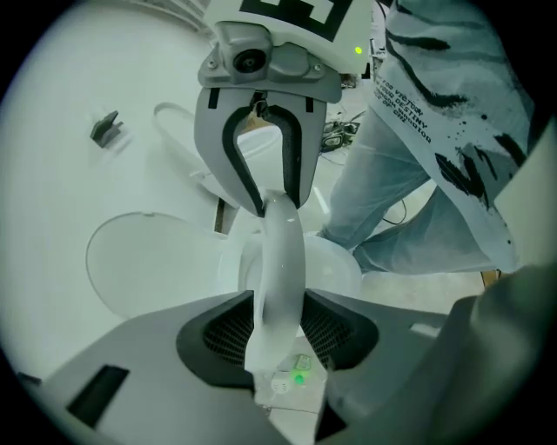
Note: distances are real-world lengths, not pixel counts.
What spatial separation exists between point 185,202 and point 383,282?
138.7 cm

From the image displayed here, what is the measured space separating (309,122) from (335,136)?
5.002 ft

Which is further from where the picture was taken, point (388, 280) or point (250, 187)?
point (388, 280)

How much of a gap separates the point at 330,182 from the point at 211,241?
1095 millimetres

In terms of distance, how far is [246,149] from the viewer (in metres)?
0.815

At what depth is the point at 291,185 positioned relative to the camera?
114 millimetres

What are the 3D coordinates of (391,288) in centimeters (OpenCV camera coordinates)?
(66.4, 38.5, 58.8)

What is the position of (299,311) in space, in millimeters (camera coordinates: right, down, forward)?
(17, 72, 94)

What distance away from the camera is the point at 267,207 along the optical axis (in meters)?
0.113

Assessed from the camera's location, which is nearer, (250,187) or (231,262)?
(250,187)

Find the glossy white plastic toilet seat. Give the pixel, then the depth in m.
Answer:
(284, 260), 0.101 m

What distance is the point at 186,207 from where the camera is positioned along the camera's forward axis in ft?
2.685

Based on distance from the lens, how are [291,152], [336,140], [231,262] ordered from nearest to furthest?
[291,152] → [231,262] → [336,140]

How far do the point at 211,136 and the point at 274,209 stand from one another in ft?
0.235

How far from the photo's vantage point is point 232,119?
0.239 feet

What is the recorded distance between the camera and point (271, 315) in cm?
9.2

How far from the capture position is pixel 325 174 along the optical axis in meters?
1.191

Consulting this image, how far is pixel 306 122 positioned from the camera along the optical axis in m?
0.083
